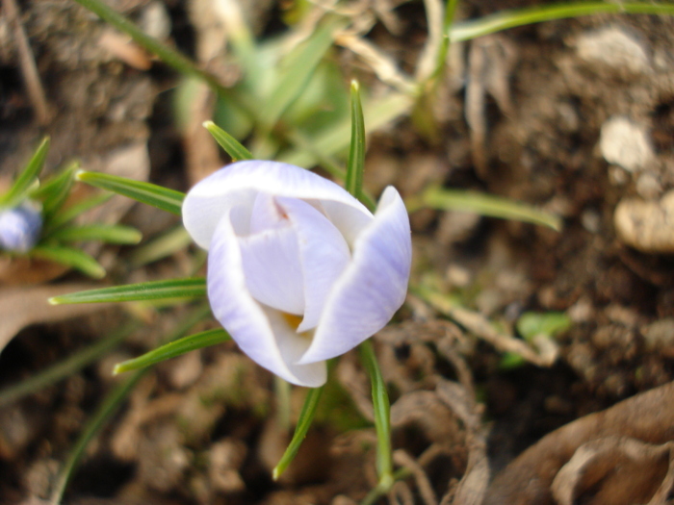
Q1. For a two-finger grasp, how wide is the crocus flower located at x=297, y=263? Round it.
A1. approx. 3 cm

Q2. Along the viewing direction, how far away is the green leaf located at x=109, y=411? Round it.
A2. approx. 12 cm

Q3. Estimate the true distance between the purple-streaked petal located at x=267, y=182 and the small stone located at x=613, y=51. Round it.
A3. approx. 7 cm

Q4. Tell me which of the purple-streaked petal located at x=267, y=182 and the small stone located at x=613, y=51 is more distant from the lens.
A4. the small stone

